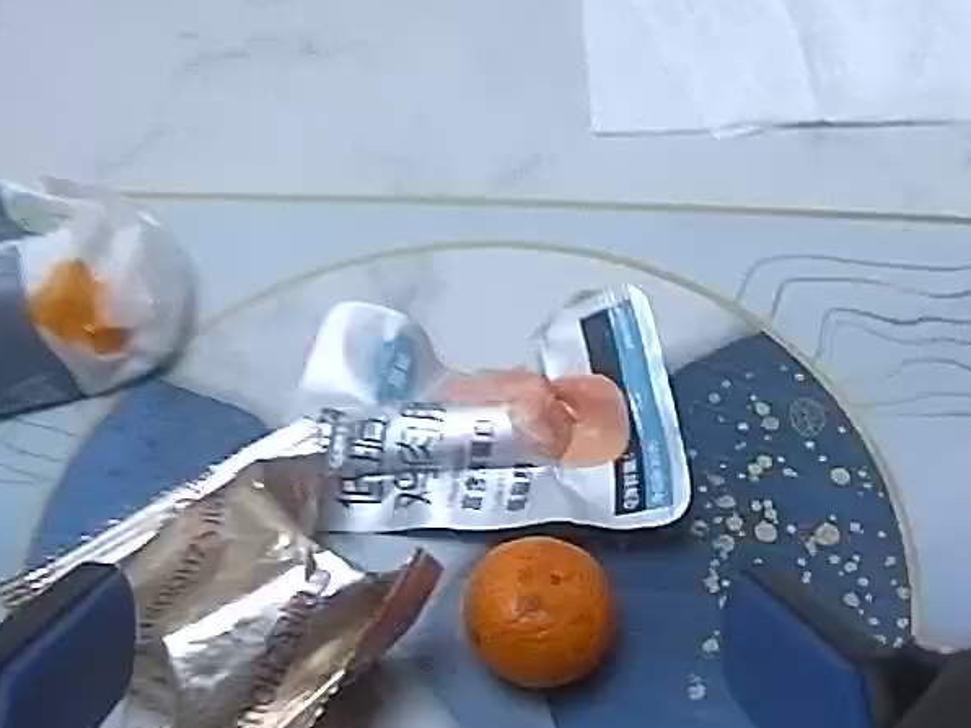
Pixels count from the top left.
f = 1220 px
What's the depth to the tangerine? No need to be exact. approx. 0.28 m
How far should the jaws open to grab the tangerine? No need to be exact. approx. 0.04 m
